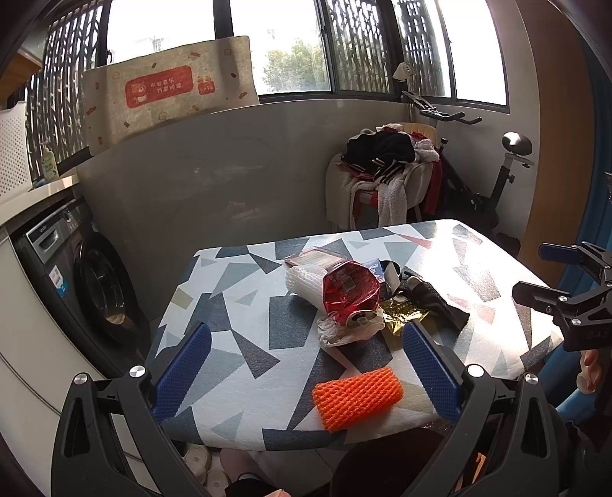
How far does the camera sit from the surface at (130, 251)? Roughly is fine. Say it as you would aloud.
ninety-eight centimetres
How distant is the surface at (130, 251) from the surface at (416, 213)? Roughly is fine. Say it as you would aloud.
one hundred sixty-six centimetres
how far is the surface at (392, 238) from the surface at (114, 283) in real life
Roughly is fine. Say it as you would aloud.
one hundred fourteen centimetres
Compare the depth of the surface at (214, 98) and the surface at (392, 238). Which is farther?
the surface at (214, 98)
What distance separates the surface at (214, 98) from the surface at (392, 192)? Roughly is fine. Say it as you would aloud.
one hundred five centimetres
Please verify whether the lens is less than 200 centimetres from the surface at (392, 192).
yes
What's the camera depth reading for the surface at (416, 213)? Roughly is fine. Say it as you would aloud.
one hundred thirty-four centimetres
